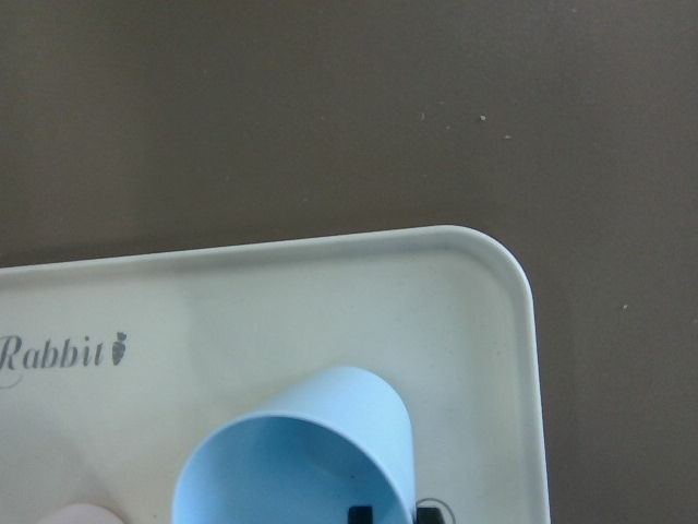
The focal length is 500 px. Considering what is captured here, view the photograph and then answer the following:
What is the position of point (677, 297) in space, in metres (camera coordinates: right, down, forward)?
(0.134, 0.015, 0.205)

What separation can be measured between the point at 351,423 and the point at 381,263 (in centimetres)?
7.0

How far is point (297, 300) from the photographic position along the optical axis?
0.764 feet

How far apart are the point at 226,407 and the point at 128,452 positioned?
0.195ft

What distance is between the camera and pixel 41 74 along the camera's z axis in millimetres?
249

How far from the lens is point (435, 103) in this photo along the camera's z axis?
0.711ft

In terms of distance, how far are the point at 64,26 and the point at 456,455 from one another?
27.5cm

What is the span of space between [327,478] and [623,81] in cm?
20.9

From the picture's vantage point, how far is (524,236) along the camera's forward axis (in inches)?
8.44

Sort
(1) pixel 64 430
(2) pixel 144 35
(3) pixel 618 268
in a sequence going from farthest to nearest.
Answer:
1. (1) pixel 64 430
2. (2) pixel 144 35
3. (3) pixel 618 268

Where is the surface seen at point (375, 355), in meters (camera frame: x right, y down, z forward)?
(0.011, 0.043, 0.228)

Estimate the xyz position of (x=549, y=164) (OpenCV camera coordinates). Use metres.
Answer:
(0.083, -0.040, 0.210)

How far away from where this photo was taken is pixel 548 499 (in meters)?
0.216

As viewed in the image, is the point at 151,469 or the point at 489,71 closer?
the point at 489,71

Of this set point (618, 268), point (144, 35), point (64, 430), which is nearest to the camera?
point (618, 268)

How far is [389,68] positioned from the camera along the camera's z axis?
0.719 feet

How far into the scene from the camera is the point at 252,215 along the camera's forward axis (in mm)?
235

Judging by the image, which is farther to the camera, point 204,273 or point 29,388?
point 29,388

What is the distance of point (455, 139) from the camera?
216 millimetres

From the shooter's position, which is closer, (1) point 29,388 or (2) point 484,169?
(2) point 484,169

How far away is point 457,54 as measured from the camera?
0.214 meters

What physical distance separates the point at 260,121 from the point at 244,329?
0.097 m

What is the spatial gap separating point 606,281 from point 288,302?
13.8 cm
